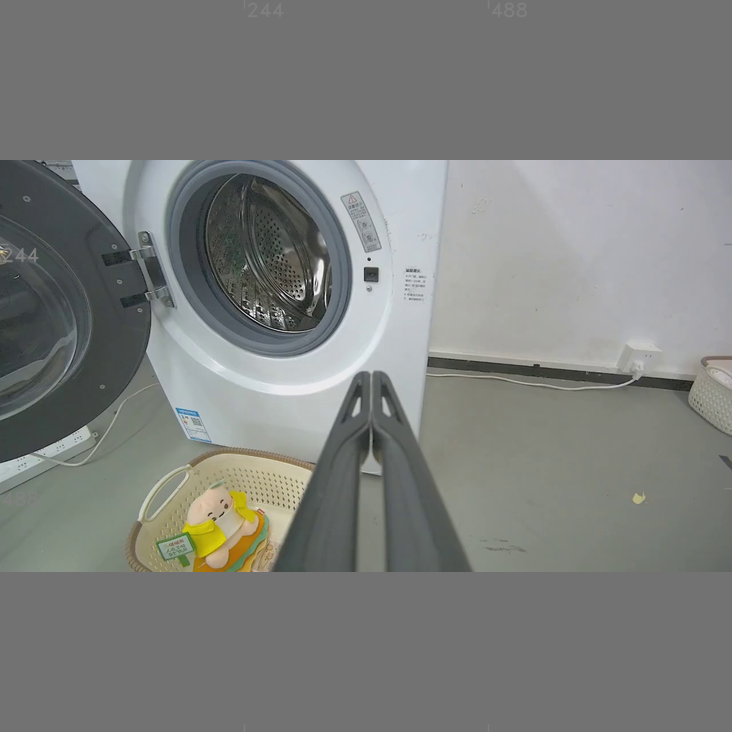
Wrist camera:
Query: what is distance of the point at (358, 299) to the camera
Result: Somewhere near 45.3 centimeters.
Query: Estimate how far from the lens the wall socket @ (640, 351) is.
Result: About 83.3 centimeters from the camera.
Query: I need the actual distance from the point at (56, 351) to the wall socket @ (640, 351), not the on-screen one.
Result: 140.0 centimeters
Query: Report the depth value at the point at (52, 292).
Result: Around 39.6 centimeters.
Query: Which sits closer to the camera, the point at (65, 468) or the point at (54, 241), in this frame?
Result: The point at (54, 241), I think.
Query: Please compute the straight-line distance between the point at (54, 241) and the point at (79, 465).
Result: Looks like 65.2 centimeters.
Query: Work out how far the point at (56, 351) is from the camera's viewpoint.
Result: It's 43.1 centimeters away.
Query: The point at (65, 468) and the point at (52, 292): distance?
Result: My estimate is 60.4 centimeters.
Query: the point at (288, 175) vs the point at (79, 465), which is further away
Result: The point at (79, 465) sits farther back.
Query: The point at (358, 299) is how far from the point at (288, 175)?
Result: About 19.4 centimeters apart.
